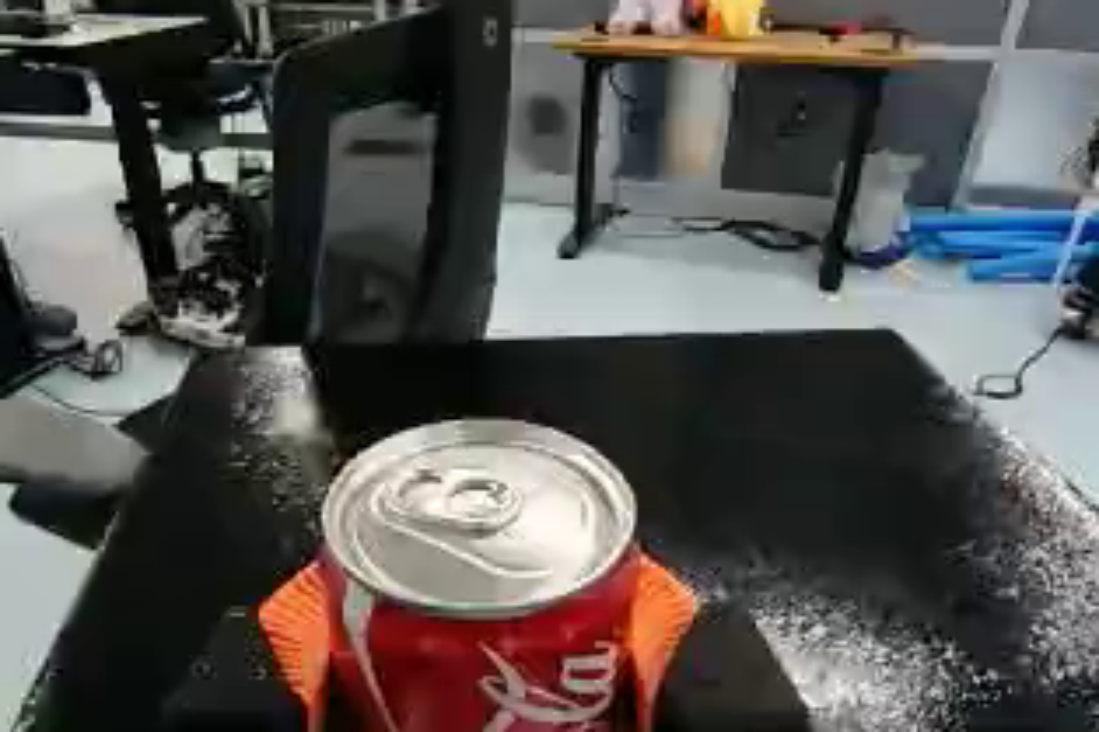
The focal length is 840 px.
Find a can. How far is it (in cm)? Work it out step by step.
Position in the image: (484, 530)
Opposite edges: (341, 691), (621, 691)
Apparent size = 621 - 341 = 280 px
Actual size ≈ 4.9 cm
Distance from the camera = focal length · actual size / apparent size = 840 · 4.9 / 280 = 14.7 cm
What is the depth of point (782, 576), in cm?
36.3
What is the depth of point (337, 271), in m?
0.70
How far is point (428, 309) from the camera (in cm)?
76.4
